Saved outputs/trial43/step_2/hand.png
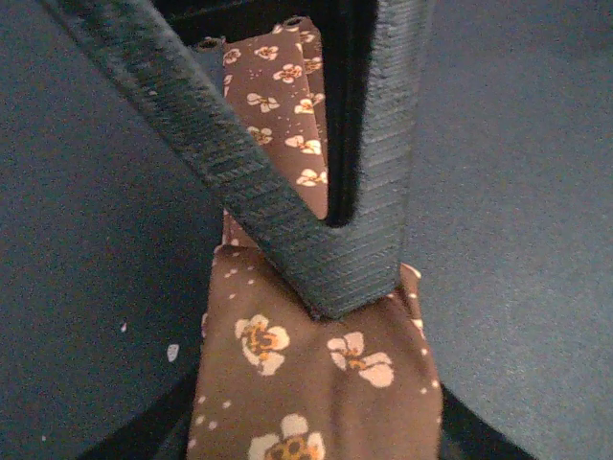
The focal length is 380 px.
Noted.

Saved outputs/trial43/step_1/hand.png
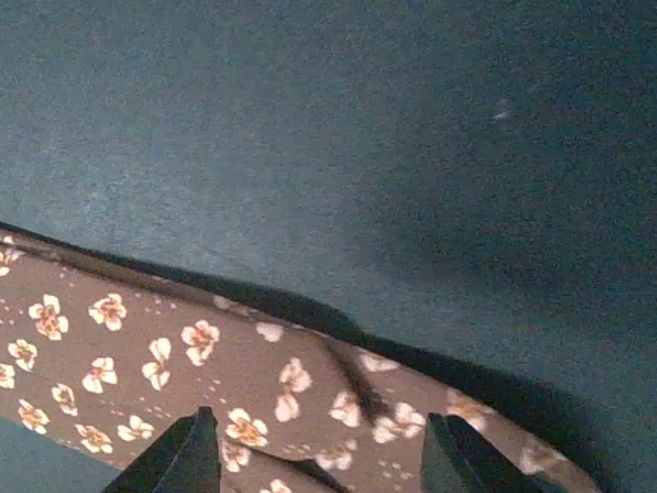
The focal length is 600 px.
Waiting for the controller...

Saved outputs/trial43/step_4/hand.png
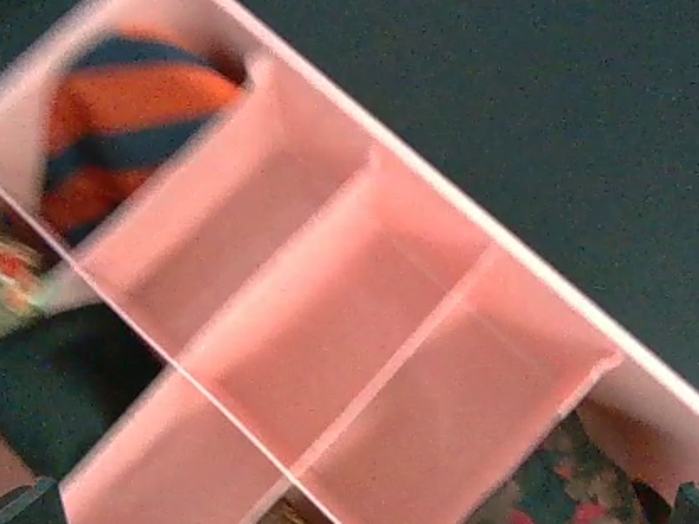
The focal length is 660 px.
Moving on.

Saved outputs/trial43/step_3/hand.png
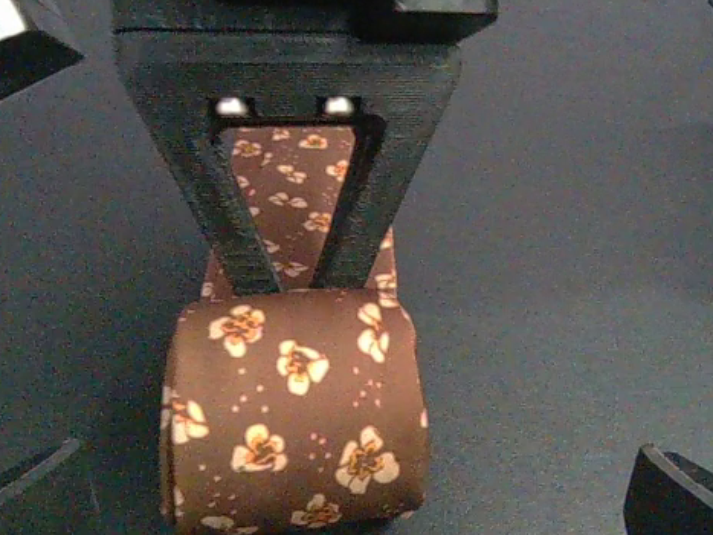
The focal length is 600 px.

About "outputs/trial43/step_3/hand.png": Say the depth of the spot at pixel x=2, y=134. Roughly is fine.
About 0.23m
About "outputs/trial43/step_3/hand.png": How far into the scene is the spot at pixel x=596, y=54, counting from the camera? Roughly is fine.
About 0.32m
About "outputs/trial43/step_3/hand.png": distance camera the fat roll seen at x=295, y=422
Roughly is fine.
About 0.11m
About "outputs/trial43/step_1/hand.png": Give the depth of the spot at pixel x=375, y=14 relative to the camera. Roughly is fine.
About 0.10m
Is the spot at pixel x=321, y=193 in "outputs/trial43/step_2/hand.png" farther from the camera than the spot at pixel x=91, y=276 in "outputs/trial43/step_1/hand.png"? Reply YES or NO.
NO
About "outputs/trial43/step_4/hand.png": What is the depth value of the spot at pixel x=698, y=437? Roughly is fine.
About 0.23m
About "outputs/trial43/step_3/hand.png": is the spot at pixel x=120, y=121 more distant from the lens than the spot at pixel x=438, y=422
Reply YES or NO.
YES
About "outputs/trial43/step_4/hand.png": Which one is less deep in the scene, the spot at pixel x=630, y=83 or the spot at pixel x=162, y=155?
The spot at pixel x=162, y=155
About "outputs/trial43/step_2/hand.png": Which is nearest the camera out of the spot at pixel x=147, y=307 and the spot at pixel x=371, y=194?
The spot at pixel x=371, y=194
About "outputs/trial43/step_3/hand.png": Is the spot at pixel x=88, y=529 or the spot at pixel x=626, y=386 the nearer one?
The spot at pixel x=88, y=529
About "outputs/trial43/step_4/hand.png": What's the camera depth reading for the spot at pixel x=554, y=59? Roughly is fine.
About 0.35m
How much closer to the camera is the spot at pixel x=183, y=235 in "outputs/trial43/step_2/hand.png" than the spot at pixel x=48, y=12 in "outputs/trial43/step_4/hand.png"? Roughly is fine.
0.24m
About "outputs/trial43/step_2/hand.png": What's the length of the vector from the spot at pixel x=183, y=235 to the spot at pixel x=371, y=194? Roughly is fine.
About 0.08m
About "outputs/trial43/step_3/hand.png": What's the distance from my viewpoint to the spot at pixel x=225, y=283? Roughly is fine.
About 0.15m
